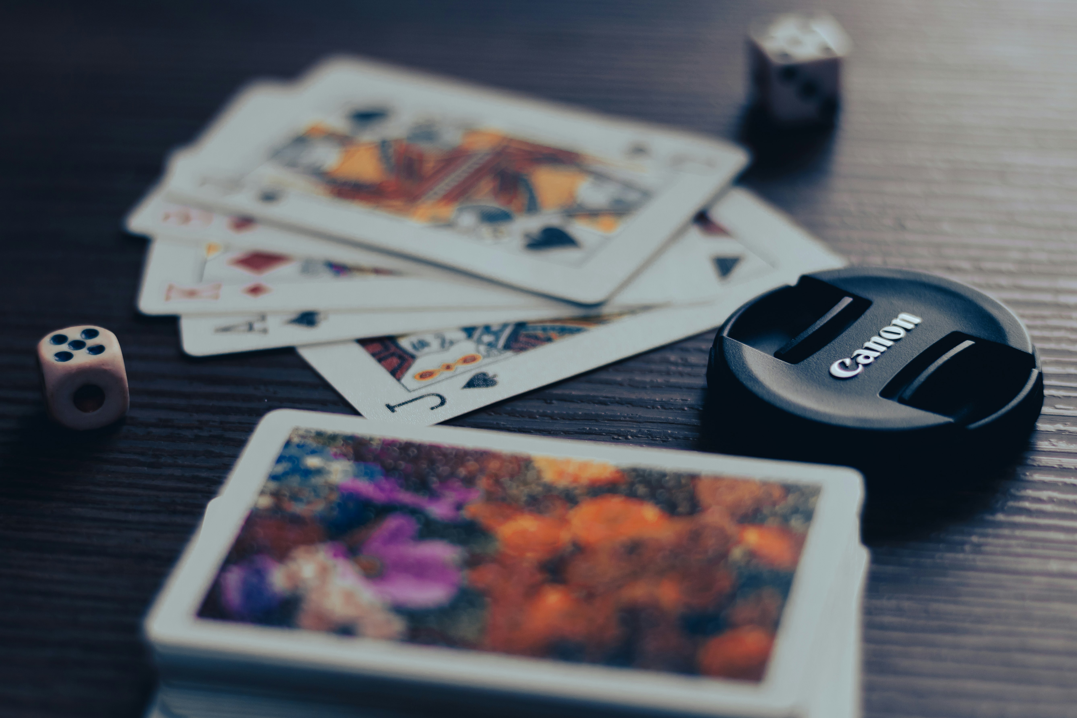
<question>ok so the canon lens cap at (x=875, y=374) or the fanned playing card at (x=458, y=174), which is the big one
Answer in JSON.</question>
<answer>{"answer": "fanned playing card"}</answer>
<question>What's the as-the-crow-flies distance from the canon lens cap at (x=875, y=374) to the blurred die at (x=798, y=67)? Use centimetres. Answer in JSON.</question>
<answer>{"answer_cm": 9.0}</answer>
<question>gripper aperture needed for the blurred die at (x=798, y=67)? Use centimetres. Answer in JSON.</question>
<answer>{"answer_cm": 1.7}</answer>
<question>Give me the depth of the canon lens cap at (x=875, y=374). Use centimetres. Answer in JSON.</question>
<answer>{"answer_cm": 21.1}</answer>
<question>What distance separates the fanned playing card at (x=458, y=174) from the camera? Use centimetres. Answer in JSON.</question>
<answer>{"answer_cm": 26.9}</answer>
